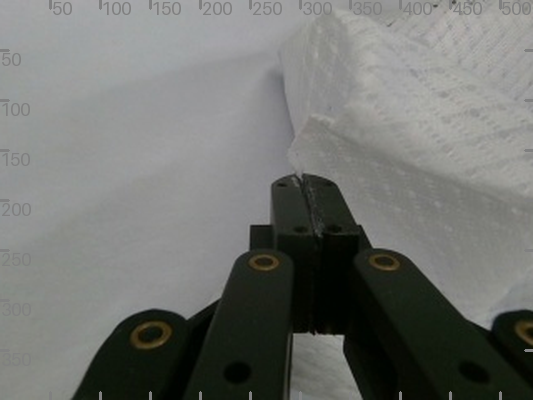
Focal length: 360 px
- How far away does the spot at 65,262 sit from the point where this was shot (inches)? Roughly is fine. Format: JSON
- {"result_in": 5}
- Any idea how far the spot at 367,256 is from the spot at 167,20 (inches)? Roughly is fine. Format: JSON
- {"result_in": 6}
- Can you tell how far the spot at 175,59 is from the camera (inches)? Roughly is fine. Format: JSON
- {"result_in": 7}
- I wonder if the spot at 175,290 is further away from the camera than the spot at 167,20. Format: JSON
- {"result": false}
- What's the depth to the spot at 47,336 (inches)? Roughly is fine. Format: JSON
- {"result_in": 4}
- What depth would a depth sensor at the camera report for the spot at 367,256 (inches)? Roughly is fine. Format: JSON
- {"result_in": 3}
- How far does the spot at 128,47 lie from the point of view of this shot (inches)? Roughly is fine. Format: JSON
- {"result_in": 7}
